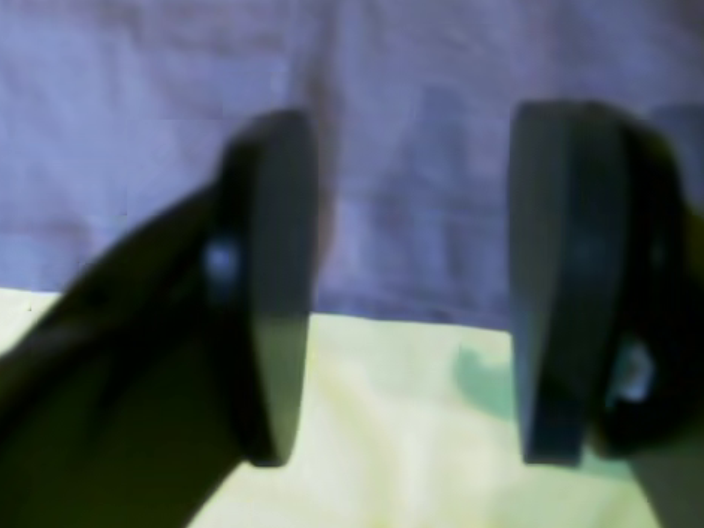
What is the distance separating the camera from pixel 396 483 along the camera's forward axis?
8.86 inches

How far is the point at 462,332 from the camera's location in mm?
210

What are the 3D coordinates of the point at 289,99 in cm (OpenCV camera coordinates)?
(-1.6, -4.3, 21.2)

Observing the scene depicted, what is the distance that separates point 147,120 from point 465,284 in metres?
0.104

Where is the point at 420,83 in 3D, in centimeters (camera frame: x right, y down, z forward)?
(1.7, -4.4, 19.3)

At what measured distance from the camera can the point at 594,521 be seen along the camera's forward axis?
20.3 cm

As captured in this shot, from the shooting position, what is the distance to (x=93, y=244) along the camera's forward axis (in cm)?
25.7

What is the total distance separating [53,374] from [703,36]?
0.460 ft

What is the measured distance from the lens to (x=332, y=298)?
22.0 centimetres

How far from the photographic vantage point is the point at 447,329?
211mm

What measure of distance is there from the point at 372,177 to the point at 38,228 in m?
0.119

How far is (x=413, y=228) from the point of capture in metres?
0.204

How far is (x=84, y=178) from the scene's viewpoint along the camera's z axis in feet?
0.827

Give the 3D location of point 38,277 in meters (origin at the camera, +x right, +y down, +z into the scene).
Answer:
(-0.098, 0.003, 0.270)

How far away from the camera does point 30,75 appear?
0.839ft

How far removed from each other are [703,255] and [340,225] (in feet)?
0.430

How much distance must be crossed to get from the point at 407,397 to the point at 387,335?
17 mm
